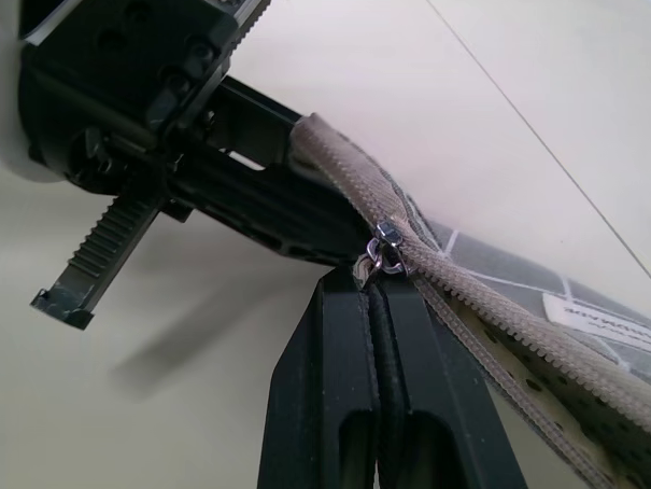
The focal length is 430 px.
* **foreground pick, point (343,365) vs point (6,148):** Point (343,365).
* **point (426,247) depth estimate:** 3.4 in.
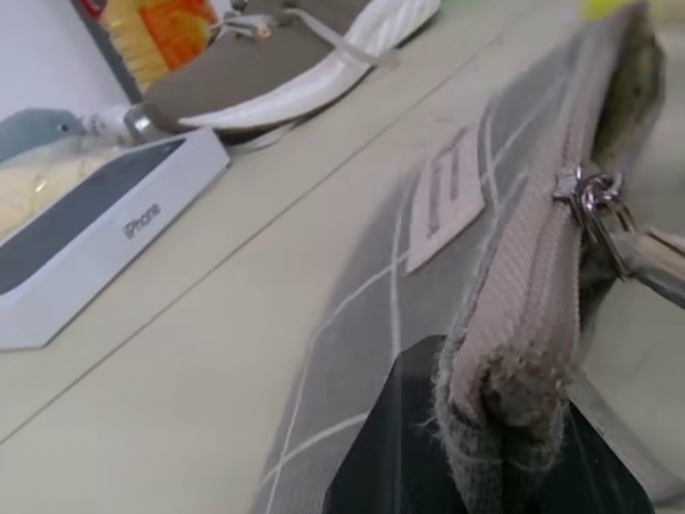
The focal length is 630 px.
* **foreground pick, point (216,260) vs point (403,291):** Point (403,291).
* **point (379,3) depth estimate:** 18.7 in.
